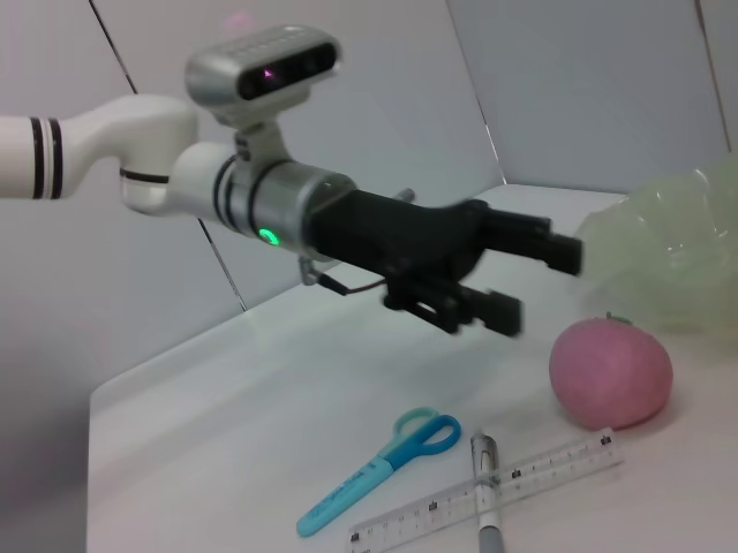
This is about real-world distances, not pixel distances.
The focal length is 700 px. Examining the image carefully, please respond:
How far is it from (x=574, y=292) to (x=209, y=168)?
0.314m

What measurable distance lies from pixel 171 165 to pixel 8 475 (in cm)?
52.0

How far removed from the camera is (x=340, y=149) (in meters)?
0.895

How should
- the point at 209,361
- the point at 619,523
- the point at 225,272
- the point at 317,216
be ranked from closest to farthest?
1. the point at 619,523
2. the point at 317,216
3. the point at 209,361
4. the point at 225,272

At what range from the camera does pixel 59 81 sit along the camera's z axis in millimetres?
762

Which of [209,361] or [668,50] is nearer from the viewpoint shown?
[668,50]

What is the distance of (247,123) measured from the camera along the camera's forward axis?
40.4cm

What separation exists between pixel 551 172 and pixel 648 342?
51.1cm

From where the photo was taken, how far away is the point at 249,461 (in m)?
0.527

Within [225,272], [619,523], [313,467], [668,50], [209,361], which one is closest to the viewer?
[619,523]

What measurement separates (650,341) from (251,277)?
0.587m

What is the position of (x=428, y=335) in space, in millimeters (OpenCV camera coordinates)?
(45, 51, 612)

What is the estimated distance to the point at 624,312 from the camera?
0.523 m

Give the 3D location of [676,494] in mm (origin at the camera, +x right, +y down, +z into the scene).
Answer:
(146, 105, 343)

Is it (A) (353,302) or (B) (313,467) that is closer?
(B) (313,467)

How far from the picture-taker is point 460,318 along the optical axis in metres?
0.367

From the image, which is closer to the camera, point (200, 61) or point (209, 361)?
point (200, 61)

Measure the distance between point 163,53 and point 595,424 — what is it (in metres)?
0.639

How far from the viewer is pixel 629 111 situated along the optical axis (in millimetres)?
694

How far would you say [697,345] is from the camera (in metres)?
0.452

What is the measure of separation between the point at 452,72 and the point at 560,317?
49.1 centimetres

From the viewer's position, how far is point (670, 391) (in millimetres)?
399

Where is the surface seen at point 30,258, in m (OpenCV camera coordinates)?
(-0.382, -0.022, 0.778)
